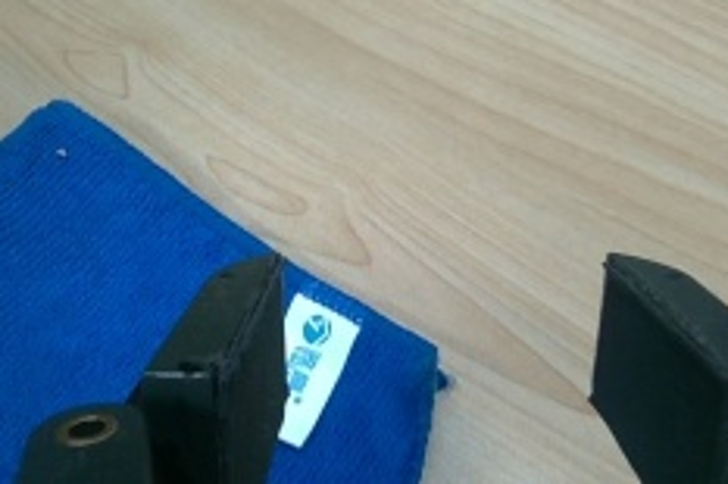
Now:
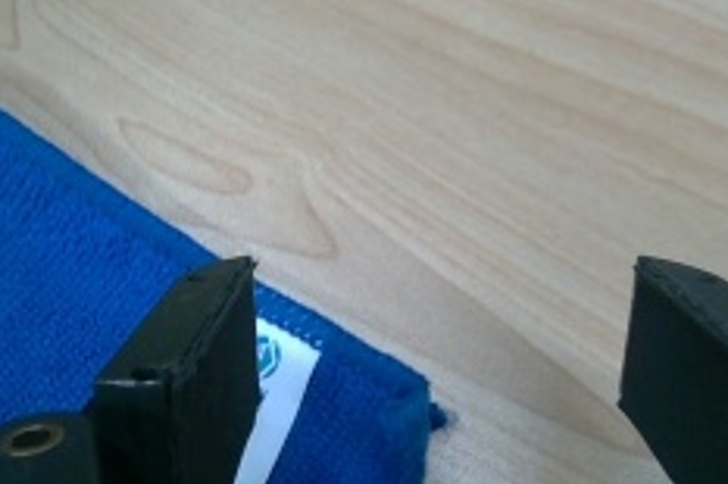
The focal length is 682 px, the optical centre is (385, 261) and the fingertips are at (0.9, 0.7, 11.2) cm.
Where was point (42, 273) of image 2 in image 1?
[154, 264]
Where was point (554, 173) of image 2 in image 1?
[533, 209]
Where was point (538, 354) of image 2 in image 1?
[518, 341]
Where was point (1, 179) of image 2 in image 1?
[129, 194]
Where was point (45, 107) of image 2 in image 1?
[148, 143]
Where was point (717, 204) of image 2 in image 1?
[653, 238]
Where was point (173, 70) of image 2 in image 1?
[247, 120]
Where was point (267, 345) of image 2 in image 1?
[321, 321]
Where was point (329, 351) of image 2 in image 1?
[367, 326]
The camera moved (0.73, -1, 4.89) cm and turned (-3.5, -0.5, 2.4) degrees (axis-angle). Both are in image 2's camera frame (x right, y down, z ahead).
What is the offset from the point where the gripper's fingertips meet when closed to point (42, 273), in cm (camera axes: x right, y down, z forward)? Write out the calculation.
Match in image 1: (154, 264)
Lens distortion: small
Without the rotation = (154, 264) rotated by (3.5, 0.5, -2.4) degrees = (160, 232)
Shift in x = 160 - 42 = 118 px
Pixels from centre = 160 - 385 = -225 px
Depth = (focal length * move right - pixels from centre * move ahead) / shift = (682 * 0.73 - (-225) * 4.89) / 118 = (497.86 - (-1100.25)) / 118 = 1598.11 / 118 = 13.5 cm
Right of the camera = (x - centre x) * depth / focal length = (42 - 385) * 13.5 / 682 = -6.8 cm
Down from the camera = (y - centre y) * depth / focal length = (273 - 261) * 13.5 / 682 = 0.2 cm
Offset = (right, down, depth) - fingertips = (-6.8, 0.2, 13.5) - (0.9, 0.7, 11.2) = (-7.7, -0.5, 2.3) cm
Between the fingers? no
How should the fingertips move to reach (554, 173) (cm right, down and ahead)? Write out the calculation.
Match in image 1: (533, 209)
Lens distortion: small
Without the rotation = (533, 209) rotated by (3.5, 0.5, -2.4) degrees = (537, 160)
Shift in x = 537 - 554 = -17 px
Pixels from centre = 537 - 385 = 152 px
Depth = (focal length * move right - pixels from centre * move ahead) / shift = (682 * 0.73 - 152 * 4.89) / (-17) = (497.86 - 743.28) / (-17) = -245.42 / (-17) = 14.4 cm
Right of the camera = (x - centre x) * depth / focal length = (554 - 385) * 14.4 / 682 = 3.6 cm
Down from the camera = (y - centre y) * depth / focal length = (173 - 261) * 14.4 / 682 = -1.9 cm
Offset = (right, down, depth) - fingertips = (3.6, -1.9, 14.4) - (0.9, 0.7, 11.2) = (2.7, -2.6, 3.2) cm
Between the fingers? no
